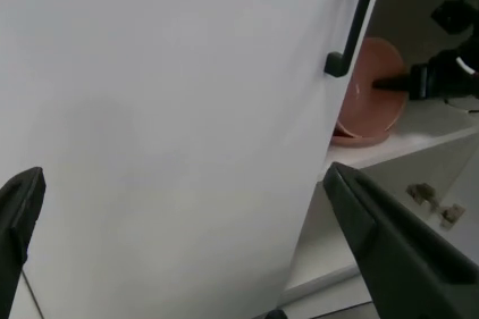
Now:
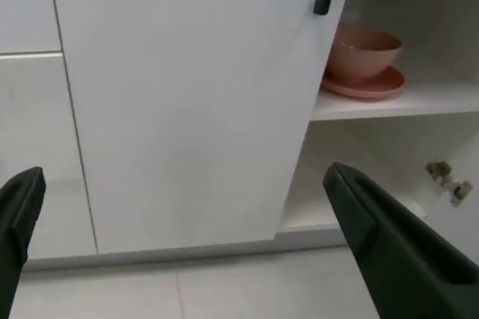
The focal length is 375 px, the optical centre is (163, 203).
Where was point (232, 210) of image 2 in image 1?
[232, 297]
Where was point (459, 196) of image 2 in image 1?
[450, 220]
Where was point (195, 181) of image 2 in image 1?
[191, 283]
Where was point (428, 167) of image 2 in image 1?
[409, 190]
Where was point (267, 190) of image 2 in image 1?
[270, 267]
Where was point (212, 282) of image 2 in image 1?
out of view
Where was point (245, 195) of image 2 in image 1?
[247, 279]
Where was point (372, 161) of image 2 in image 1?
hidden
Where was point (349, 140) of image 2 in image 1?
hidden
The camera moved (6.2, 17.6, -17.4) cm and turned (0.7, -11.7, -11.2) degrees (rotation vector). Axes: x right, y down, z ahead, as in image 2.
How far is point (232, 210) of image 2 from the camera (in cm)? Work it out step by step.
Same point in image 1: (232, 297)
Lens distortion: small
Corrected for the turn = (232, 297) rotated by (-0.7, 11.7, 11.2) degrees = (293, 327)
Parallax in y = 327 - 210 = 117 px
Pixels from centre = 327 - 203 = 124 px
Depth = (focal length * move down - pixels from centre * move ahead) / parallax = (375 * 17.6 - 124 * (-17.4)) / 117 = (6600 - (-2157.6)) / 117 = 8757.6 / 117 = 74.9 cm
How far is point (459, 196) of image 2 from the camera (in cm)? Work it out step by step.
Same point in image 1: (450, 220)
Lens distortion: small
Corrected for the turn = (450, 220) rotated by (-0.7, 11.7, 11.2) degrees = (584, 304)
Parallax in x = 584 - 459 = 125 px
Pixels from centre = 584 - 163 = 421 px
Depth = (focal length * move right - pixels from centre * move ahead) / parallax = (375 * 6.2 - 421 * (-17.4)) / 125 = (2325 - (-7325.4)) / 125 = 9650.4 / 125 = 77.2 cm
